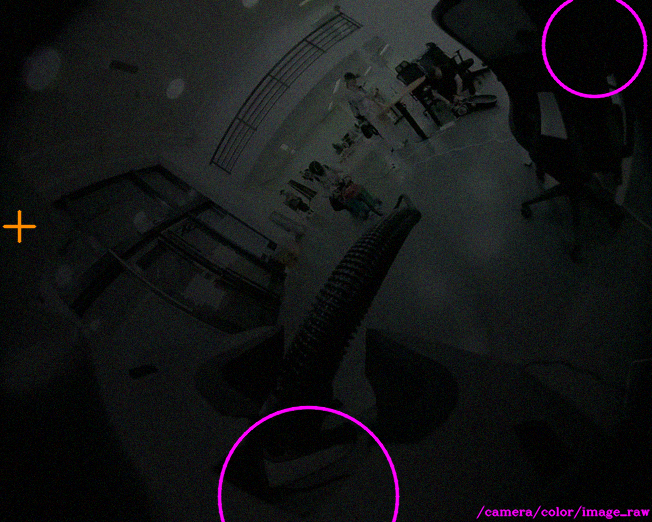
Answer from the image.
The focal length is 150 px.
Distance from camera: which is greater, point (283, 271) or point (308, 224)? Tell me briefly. Ranking point (283, 271) and point (308, 224) by depth, the farther comes out as point (308, 224).
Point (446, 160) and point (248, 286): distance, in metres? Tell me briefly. As the crow flies, point (446, 160) to point (248, 286) is 3.41 meters.
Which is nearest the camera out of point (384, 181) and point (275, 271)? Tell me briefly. Between point (384, 181) and point (275, 271), the one closer to the camera is point (384, 181).
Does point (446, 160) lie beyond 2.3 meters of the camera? No
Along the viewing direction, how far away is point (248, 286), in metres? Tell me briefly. The depth of point (248, 286) is 2.59 meters.
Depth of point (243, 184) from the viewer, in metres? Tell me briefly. The camera is separated from point (243, 184) by 4.46 meters.
